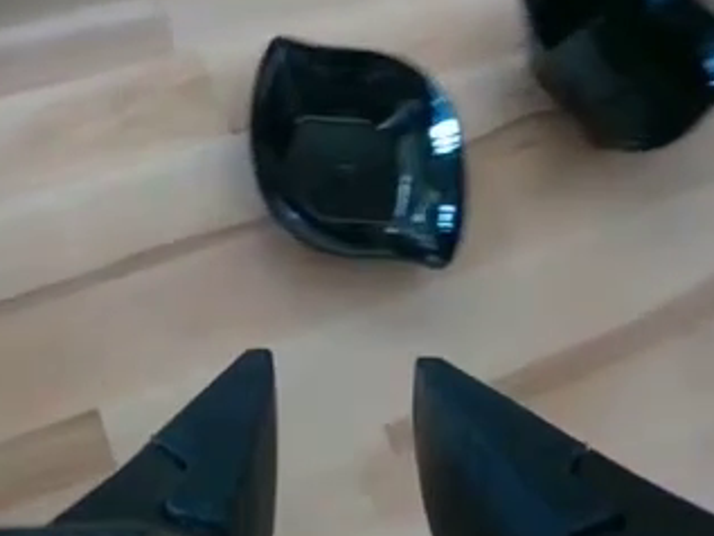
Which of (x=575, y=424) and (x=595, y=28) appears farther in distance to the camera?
(x=595, y=28)

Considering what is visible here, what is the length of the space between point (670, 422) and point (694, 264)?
7.3cm

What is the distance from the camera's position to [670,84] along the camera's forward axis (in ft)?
1.125

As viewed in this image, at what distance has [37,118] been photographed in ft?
0.925

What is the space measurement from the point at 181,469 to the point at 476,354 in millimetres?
238

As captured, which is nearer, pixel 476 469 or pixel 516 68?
pixel 476 469

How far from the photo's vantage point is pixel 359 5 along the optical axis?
335 mm

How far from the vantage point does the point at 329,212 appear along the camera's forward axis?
284 millimetres

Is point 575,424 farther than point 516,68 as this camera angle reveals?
No

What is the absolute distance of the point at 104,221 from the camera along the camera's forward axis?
276mm

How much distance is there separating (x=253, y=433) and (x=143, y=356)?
20.0 cm

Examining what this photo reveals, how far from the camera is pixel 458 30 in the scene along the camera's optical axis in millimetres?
344

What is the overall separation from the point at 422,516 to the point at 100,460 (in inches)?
4.67

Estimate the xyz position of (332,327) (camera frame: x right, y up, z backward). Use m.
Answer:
(-0.010, -0.023, -0.286)

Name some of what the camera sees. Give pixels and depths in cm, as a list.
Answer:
- wavy plate [354, 152]: 29.5 cm

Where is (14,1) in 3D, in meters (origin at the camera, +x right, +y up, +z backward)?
(-0.146, 0.114, -0.295)

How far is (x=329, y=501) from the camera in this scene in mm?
266

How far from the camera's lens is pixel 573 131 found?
1.123ft
